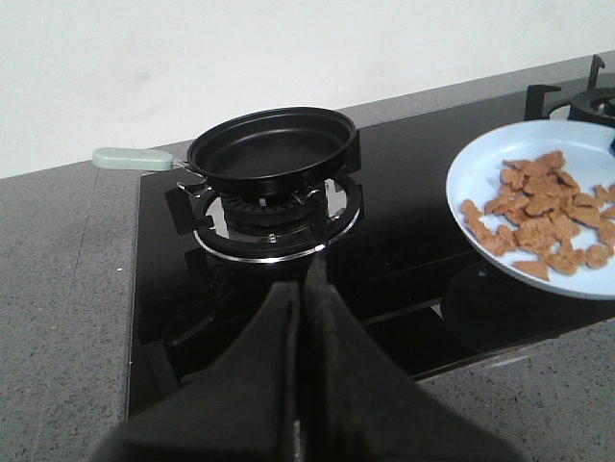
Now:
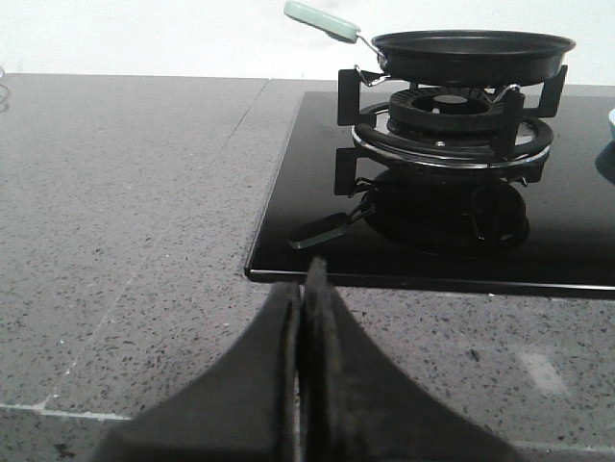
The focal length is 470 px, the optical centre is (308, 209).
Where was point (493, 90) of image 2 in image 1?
[302, 191]
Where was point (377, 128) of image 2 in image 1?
[215, 226]
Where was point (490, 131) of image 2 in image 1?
[309, 215]
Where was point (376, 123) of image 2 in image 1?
[213, 221]
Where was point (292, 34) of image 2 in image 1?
[111, 113]
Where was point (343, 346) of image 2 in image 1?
on the gripper
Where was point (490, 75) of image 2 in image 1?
[293, 186]
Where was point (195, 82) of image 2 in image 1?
[20, 185]
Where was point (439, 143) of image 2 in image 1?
[271, 237]
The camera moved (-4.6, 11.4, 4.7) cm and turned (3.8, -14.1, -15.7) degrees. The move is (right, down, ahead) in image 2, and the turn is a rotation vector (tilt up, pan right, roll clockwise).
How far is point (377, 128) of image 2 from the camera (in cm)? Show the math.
In image 1: (215, 226)
Lens distortion: small
With the camera's turn undone = (215, 226) rotated by (-3.8, 14.1, 15.7) degrees = (325, 247)
Parallax in y = 247 - 128 = 119 px
Pixels from centre = 247 - 209 = 38 px
Depth = (focal length * move down - pixels from centre * move ahead) / parallax = (470 * 11.4 - 38 * 4.7) / 119 = (5358 - 178.6) / 119 = 5179.4 / 119 = 43.5 cm
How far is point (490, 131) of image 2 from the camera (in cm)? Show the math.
In image 1: (309, 215)
Lens distortion: small
With the camera's turn undone = (309, 215) rotated by (-3.8, 14.1, 15.7) degrees = (420, 263)
Parallax in y = 263 - 131 = 132 px
Pixels from centre = 263 - 209 = 54 px
Depth = (focal length * move down - pixels from centre * move ahead) / parallax = (470 * 11.4 - 54 * 4.7) / 132 = (5358 - 253.8) / 132 = 5104.2 / 132 = 38.7 cm
